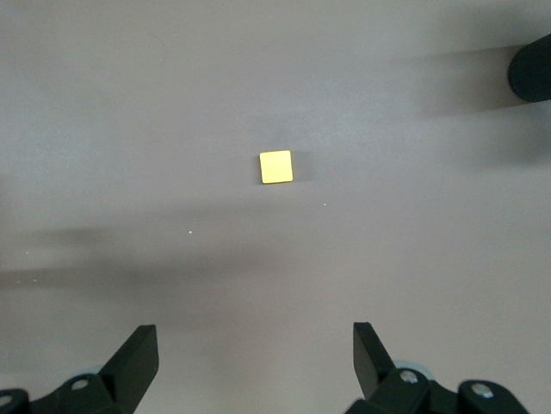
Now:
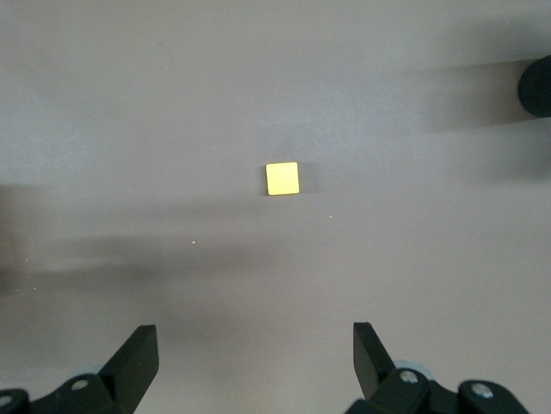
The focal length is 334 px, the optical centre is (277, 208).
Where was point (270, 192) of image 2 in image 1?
[264, 181]
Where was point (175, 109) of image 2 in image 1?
[169, 101]
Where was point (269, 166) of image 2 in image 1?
[262, 154]
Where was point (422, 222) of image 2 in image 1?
[415, 209]
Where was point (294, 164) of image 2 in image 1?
[288, 152]
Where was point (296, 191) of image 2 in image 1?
[290, 179]
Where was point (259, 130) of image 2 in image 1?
[253, 120]
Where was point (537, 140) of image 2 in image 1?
[528, 124]
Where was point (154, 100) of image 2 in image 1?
[149, 92]
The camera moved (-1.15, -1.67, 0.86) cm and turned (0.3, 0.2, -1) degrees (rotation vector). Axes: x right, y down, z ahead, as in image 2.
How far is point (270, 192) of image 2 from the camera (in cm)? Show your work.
Same point in image 1: (264, 181)
Lens distortion: small
With the camera's turn undone = (264, 181) rotated by (-0.3, -0.2, 1) degrees = (263, 183)
Parallax in y = 183 − 192 = -9 px, too small to triangulate
Depth by eye ≈ 53.5 cm
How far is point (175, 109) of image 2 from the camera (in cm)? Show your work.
Same point in image 1: (169, 101)
Lens distortion: small
With the camera's turn undone = (169, 101) rotated by (-0.3, -0.2, 1) degrees = (170, 101)
Parallax in y = 101 − 109 = -8 px, too small to triangulate
Depth by eye ≈ 56.2 cm
